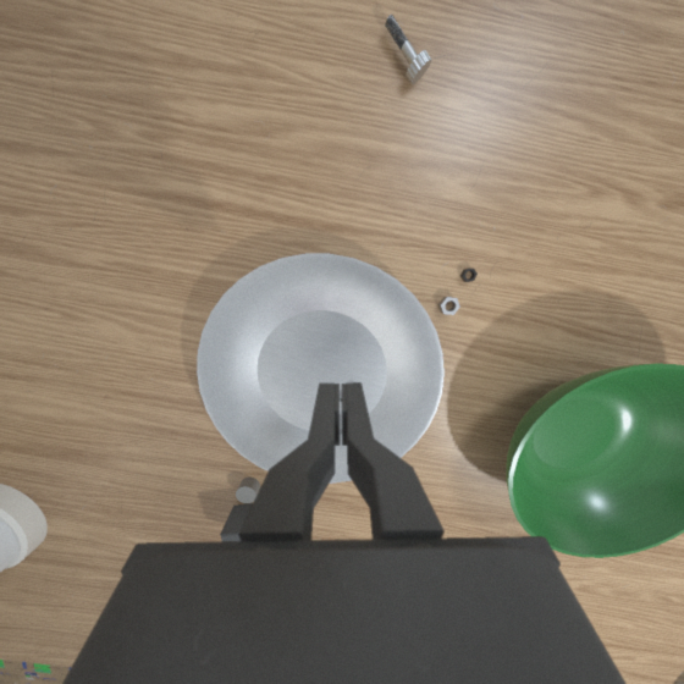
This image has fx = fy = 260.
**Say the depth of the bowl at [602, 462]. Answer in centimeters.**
Roughly 23.4 cm

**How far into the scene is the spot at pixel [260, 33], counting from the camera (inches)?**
Roughly 6.3 in

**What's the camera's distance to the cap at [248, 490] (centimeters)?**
Roughly 23.6 cm

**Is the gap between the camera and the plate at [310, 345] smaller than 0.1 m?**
No

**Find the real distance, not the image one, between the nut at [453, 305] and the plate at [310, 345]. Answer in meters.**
Roughly 0.116 m

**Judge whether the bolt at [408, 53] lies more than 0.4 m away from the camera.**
No

